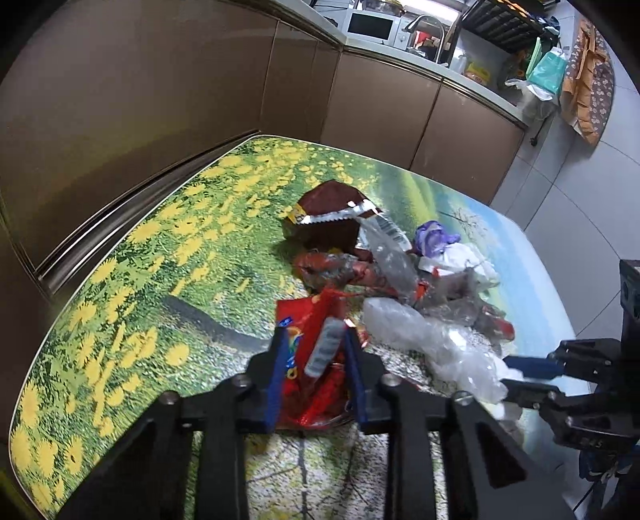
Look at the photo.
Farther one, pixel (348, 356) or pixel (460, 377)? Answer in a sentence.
Between pixel (348, 356) and pixel (460, 377), the one lying at greater depth is pixel (460, 377).

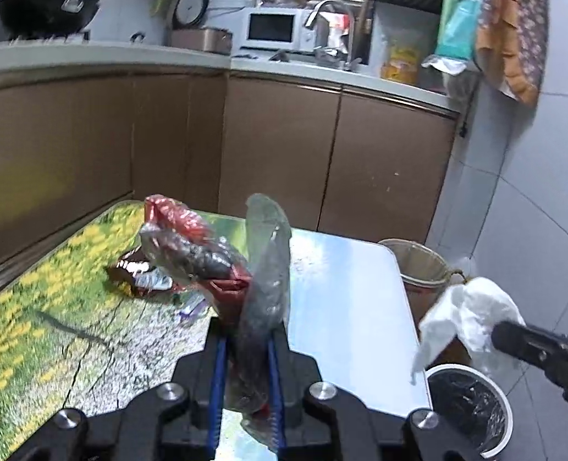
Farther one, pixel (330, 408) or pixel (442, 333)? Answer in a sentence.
Between pixel (330, 408) and pixel (442, 333), the one lying at greater depth is pixel (442, 333).

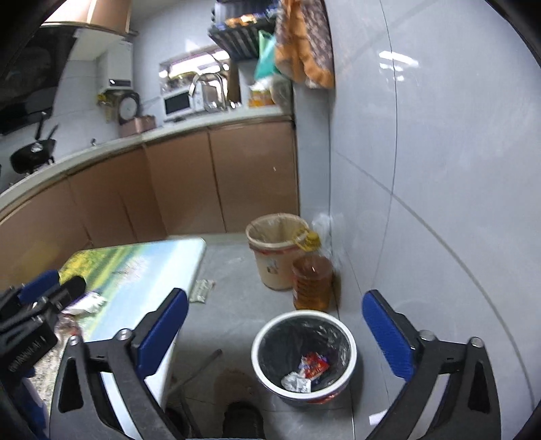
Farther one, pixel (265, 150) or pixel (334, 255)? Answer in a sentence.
Between pixel (265, 150) and pixel (334, 255), the one lying at greater depth is pixel (265, 150).

